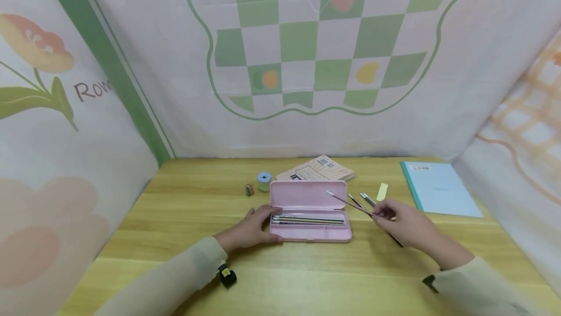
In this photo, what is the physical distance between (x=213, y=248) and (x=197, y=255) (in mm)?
31

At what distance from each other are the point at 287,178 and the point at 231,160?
0.235 metres

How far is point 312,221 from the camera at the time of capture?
56.3 centimetres

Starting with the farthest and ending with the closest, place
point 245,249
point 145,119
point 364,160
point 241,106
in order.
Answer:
point 364,160
point 145,119
point 241,106
point 245,249

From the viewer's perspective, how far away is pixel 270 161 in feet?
2.553

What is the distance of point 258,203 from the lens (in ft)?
2.042

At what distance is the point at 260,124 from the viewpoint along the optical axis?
0.666 metres

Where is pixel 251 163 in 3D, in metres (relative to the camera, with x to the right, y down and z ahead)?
(-0.069, 0.022, 0.777)

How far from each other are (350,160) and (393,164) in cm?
13.6

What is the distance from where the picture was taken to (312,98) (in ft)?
1.906

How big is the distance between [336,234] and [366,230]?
0.082 meters

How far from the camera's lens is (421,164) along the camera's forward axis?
0.684 meters

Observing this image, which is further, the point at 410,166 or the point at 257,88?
the point at 410,166

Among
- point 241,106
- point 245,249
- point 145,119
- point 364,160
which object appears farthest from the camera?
point 364,160

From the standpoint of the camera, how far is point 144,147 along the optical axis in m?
0.675

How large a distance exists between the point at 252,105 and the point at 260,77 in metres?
0.095

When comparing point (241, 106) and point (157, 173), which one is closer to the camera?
point (241, 106)

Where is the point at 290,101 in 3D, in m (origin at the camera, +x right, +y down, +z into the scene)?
(0.059, -0.177, 0.592)

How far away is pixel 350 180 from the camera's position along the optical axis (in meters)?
0.660

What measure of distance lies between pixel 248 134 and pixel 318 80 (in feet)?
0.940

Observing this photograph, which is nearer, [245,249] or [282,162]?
[245,249]

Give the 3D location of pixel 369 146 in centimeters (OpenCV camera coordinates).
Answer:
(34.8, -4.3, 73.0)

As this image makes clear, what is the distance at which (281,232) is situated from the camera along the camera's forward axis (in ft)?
1.738
